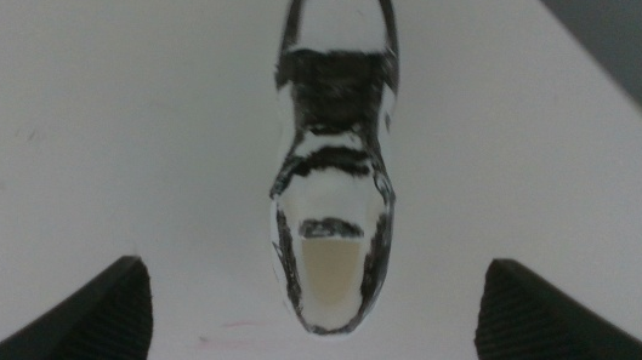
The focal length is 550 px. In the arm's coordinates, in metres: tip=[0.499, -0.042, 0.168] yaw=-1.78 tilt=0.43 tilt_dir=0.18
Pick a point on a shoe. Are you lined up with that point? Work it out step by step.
Shoe: pixel (334, 164)
Where the gripper would land: (342, 246)
Gap right in the picture ≈ -0.003 m
Gap up in the picture ≈ 0.030 m
Picture right, in the arm's axes = (cos(yaw), sin(yaw)) = (cos(-1.78), sin(-1.78)) = (-0.208, -0.978)
Picture up, in the arm's axes = (-sin(yaw), cos(yaw)) = (0.978, -0.208)
Move = gap right × picture right + gap up × picture up = -0.003 × (-0.208, -0.978) + 0.030 × (0.978, -0.208) = (0.030, -0.003) m
Target = tip + move = (0.499, -0.042) + (0.030, -0.003) = (0.529, -0.045) m
Distance to move = √(0.030² + (-0.003)²) = 0.030 m
Lined up (within 0.02 m)? 0.030 ≥ 0.02, so no
